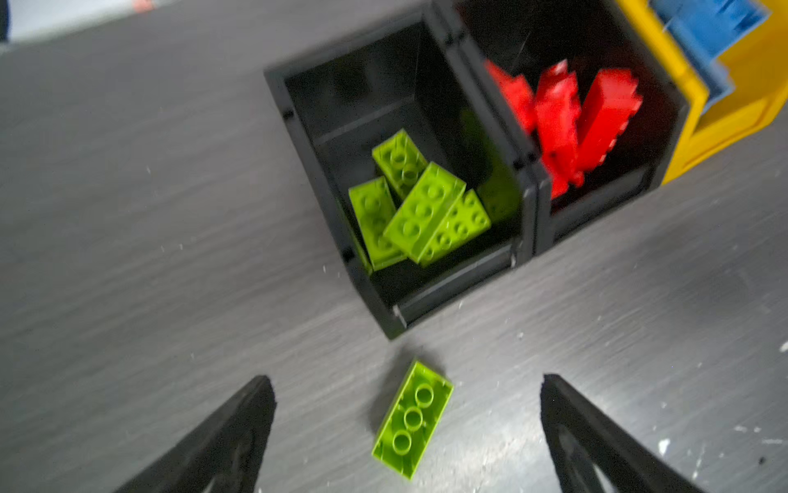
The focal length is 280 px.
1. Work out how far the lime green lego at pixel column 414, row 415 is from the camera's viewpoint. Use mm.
Approx. 191 millimeters
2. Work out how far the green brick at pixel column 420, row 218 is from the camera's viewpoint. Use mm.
Approx. 196 millimeters
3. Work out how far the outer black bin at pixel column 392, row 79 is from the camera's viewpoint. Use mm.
Approx. 222 millimeters
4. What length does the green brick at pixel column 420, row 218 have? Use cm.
Approx. 6.3 centimeters
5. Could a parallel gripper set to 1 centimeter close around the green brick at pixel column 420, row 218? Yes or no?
No
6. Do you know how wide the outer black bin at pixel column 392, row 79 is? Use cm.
Approx. 11.4 centimeters
